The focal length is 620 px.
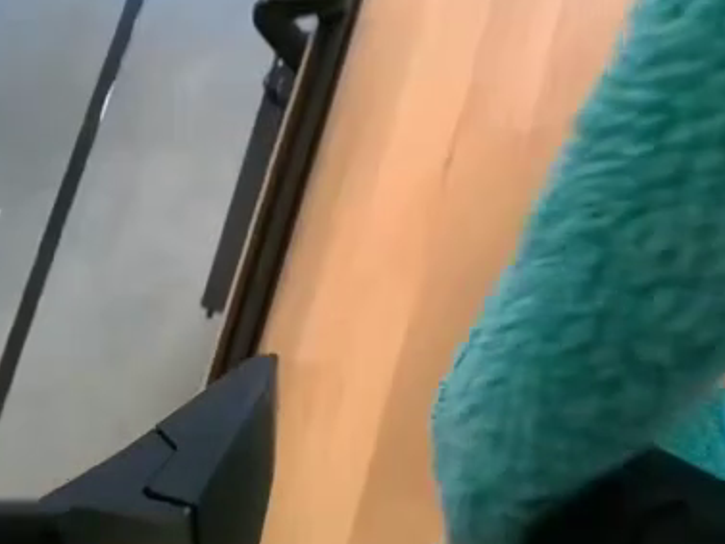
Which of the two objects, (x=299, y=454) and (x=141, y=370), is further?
(x=141, y=370)

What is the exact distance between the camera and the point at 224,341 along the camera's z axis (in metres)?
0.422

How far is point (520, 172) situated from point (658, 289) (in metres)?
0.341

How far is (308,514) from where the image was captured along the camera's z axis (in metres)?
0.383

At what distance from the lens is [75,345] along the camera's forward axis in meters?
1.599

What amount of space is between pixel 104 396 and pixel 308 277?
128.3 centimetres

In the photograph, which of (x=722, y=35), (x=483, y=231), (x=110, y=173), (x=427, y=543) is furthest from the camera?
(x=110, y=173)

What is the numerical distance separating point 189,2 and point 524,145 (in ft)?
5.535

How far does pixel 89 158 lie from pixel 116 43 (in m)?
0.388

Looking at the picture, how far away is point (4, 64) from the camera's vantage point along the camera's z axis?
2.069 meters

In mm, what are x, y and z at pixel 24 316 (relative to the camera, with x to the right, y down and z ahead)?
(-971, 127, 1713)

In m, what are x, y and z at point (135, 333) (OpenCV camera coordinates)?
(-0.575, 0.156, 1.533)

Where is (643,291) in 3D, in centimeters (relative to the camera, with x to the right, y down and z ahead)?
(3.0, 0.2, 6.8)

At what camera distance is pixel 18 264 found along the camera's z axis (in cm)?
177.8

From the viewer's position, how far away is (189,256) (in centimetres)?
153.6

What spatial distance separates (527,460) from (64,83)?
217.6 centimetres

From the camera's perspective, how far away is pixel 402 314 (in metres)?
0.398

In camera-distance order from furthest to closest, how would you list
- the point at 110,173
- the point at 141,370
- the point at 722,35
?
the point at 110,173 → the point at 141,370 → the point at 722,35

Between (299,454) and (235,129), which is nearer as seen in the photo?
(299,454)

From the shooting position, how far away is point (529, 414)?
0.240ft

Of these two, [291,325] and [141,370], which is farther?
[141,370]

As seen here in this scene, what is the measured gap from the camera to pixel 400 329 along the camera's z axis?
396 mm

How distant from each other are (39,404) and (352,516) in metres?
1.501
